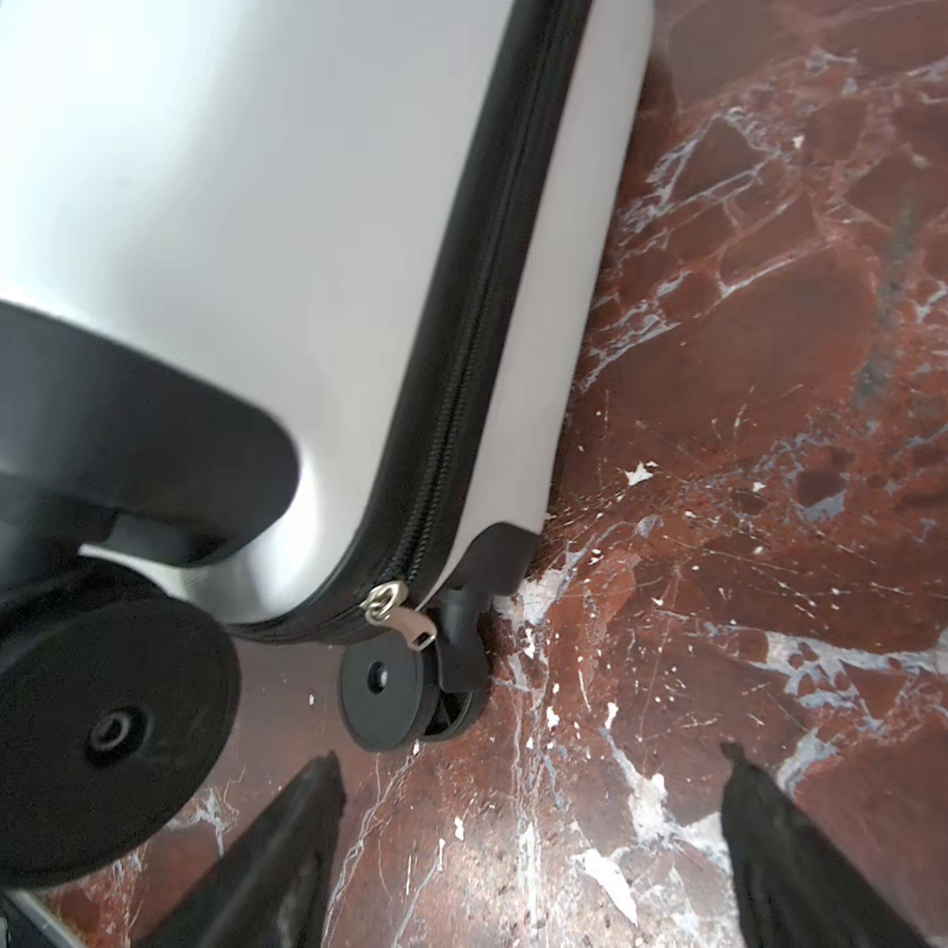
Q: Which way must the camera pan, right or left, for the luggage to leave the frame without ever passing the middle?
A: right
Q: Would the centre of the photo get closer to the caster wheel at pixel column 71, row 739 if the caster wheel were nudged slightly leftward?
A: no
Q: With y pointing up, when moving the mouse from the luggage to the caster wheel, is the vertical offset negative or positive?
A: negative
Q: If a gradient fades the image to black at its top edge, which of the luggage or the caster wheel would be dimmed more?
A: the luggage
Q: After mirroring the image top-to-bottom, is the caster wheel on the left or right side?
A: left
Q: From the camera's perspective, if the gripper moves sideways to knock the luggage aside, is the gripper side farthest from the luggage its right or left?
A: right
